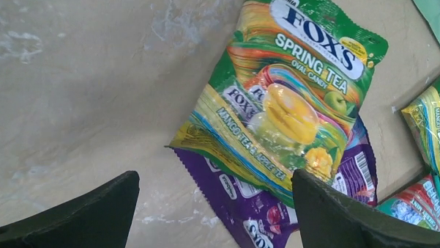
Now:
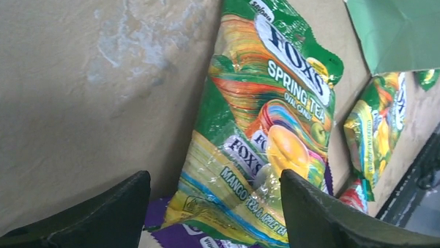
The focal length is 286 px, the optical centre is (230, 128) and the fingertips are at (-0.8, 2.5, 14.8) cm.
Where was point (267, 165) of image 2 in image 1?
[262, 112]
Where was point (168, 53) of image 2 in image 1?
[201, 33]
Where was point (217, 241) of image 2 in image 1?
[231, 179]
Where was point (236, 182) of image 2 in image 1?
[230, 119]
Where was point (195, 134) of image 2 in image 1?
[206, 84]
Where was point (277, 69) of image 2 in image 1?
[287, 40]
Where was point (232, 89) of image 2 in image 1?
[238, 53]
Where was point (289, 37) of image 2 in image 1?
[319, 19]
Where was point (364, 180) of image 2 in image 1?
[436, 176]
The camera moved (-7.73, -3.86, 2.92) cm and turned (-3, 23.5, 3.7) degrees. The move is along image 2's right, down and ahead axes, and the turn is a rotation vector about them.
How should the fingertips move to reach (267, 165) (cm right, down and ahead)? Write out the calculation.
In image 1: (262, 112)
Lens distortion: small
Without the rotation = (262, 112) rotated by (3, -23.5, -3.7) degrees = (140, 98)
Disparity in x = 140 − 267 = -127 px
Pixels from centre = 140 − 230 = -90 px
Depth = (focal length × move right − pixels from centre × move ahead) / disparity = (286 × (-7.73) − (-90) × 2.92) / (-127) = (-2210.78 − (-262.8)) / (-127) = -1947.98 / (-127) = 15.3 cm
Right of the camera = (x − centre x) × depth / focal length = (267 − 230) × 15.3 / 286 = 2.0 cm
Down from the camera = (y − centre y) × depth / focal length = (165 − 128) × 15.3 / 286 = 2.0 cm
From the fingertips = (right, down, depth) − fingertips = (2.0, 2.0, 15.3) − (-0.8, 2.5, 14.8) = (2.8, -0.5, 0.5) cm
Would closing now pinch that exact spot? maybe
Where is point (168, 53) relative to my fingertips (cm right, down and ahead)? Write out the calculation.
In image 1: (201, 33)
Lens distortion: small
Without the rotation = (201, 33) rotated by (3, -23.5, -3.7) degrees = (59, 7)
Disparity in x = 59 − 168 = -109 px
Pixels from centre = 59 − 230 = -171 px
Depth = (focal length × move right − pixels from centre × move ahead) / disparity = (286 × (-7.73) − (-171) × 2.92) / (-109) = (-2210.78 − (-499.32)) / (-109) = -1711.46 / (-109) = 15.7 cm
Right of the camera = (x − centre x) × depth / focal length = (168 − 230) × 15.7 / 286 = -3.4 cm
Down from the camera = (y − centre y) × depth / focal length = (53 − 128) × 15.7 / 286 = -4.1 cm
From the fingertips = (right, down, depth) − fingertips = (-3.4, -4.1, 15.7) − (-0.8, 2.5, 14.8) = (-2.6, -6.6, 0.9) cm
Would closing now pinch that exact spot? no
